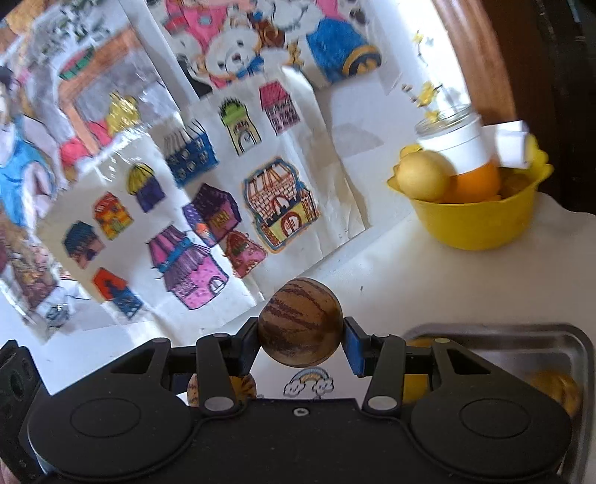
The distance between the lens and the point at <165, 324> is 34 centimeters.
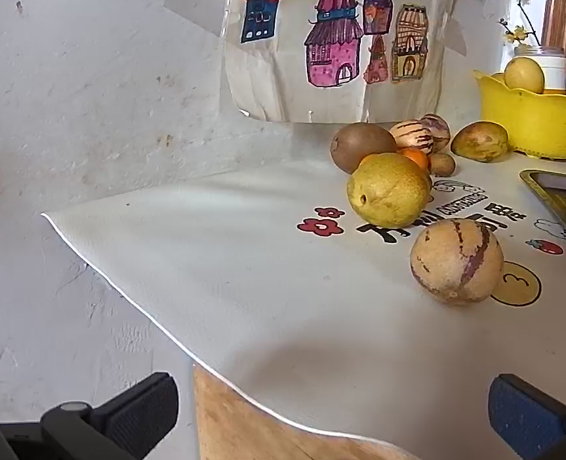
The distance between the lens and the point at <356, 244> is 32 centimeters.
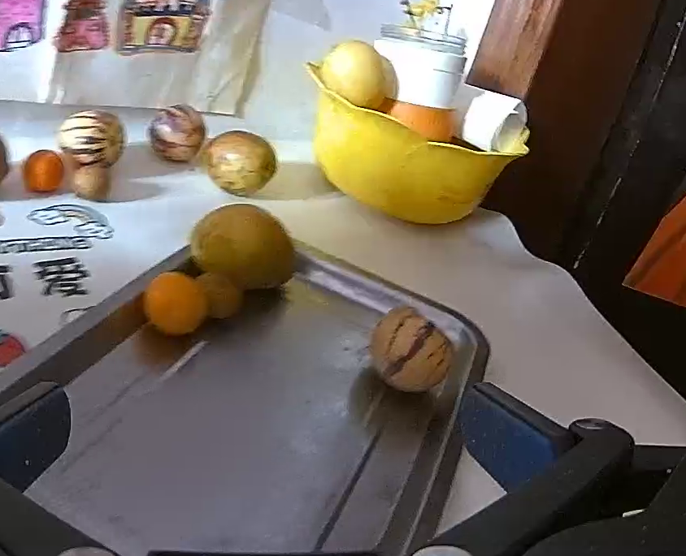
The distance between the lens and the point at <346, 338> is 38 centimeters.
